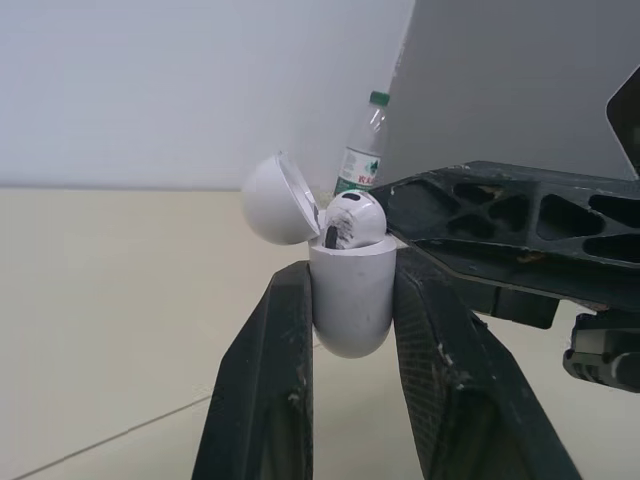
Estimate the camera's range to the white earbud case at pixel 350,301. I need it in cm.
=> 8cm.
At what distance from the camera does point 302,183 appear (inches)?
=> 3in or so.
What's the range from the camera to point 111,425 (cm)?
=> I'd estimate 21cm.
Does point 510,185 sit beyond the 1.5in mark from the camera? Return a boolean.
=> True
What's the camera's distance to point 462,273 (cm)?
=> Around 9cm.
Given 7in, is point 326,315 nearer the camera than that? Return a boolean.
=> True
